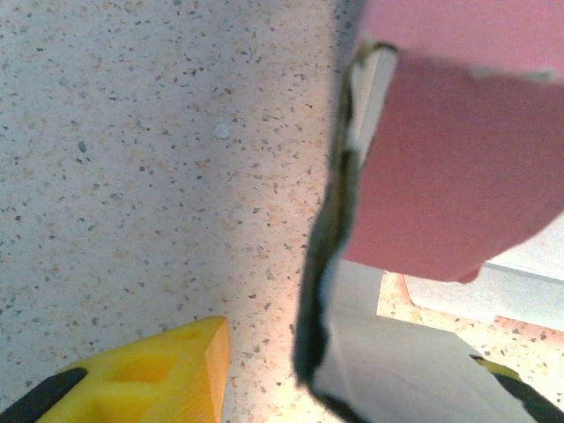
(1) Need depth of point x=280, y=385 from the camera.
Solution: around 14.4 centimetres
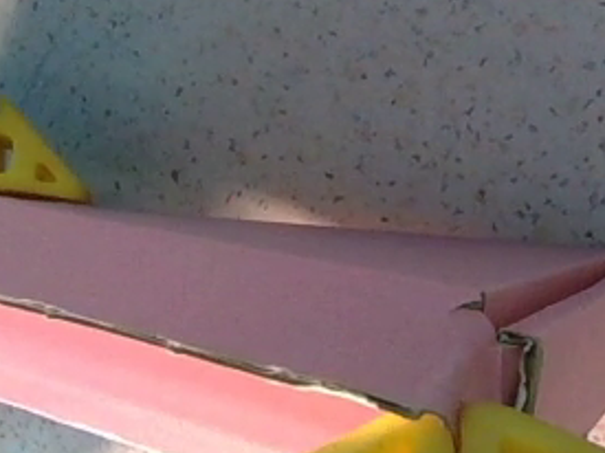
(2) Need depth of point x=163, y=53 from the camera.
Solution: around 30.6 centimetres
